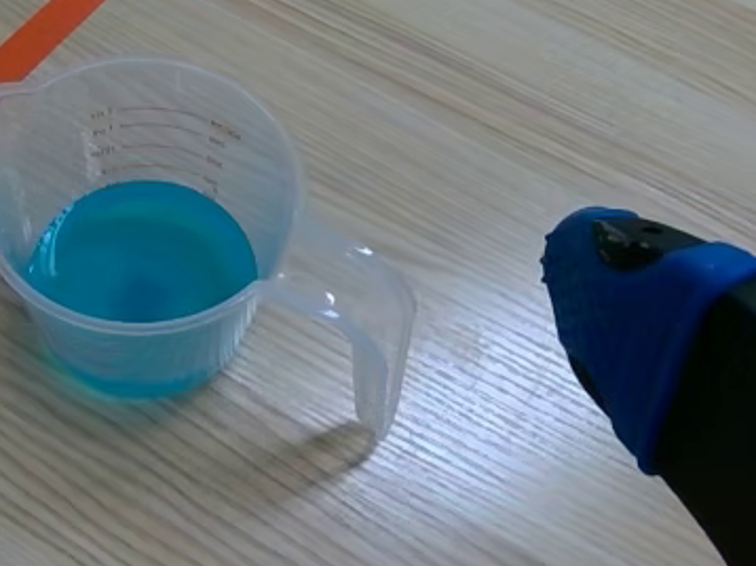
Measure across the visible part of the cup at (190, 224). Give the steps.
Physical span ~ 11.0 cm
Opposite edges: (164, 396), (214, 75)
Span in the image = sqrt((214 - 164)**2 + (396 - 75)**2) = 325 px
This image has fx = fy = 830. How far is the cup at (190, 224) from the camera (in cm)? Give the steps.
Depth = focal length * physical span / span in the image = 830 * 11.0 / 325 = 28.1 cm
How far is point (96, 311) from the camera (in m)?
0.296
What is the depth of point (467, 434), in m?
0.304
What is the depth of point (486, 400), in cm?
31.2
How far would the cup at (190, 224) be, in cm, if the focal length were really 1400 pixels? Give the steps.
Depth = focal length * physical span / span in the image = 1400 * 11.0 / 325 = 47.4 cm
